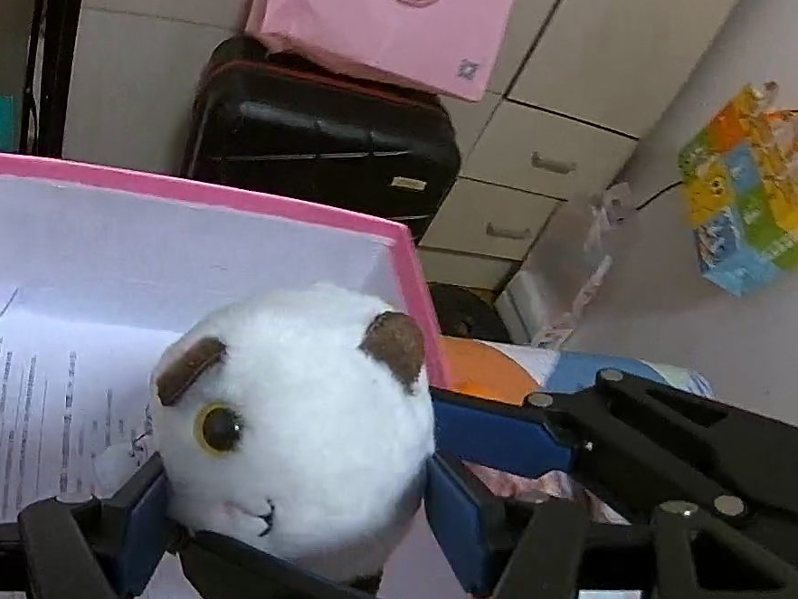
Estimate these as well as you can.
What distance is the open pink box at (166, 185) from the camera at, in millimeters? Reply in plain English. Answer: Along the camera's viewing axis, the open pink box at (166, 185) is 294mm out.
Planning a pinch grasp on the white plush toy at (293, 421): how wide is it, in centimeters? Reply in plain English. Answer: Side to side, the width of the white plush toy at (293, 421) is about 5.8cm.
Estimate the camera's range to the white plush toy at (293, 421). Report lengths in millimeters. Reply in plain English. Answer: Seen from the camera, the white plush toy at (293, 421) lies at a depth of 121mm.
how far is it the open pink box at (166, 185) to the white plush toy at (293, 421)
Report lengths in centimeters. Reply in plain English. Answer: Taking depth into account, the open pink box at (166, 185) and the white plush toy at (293, 421) are 19.8cm apart.
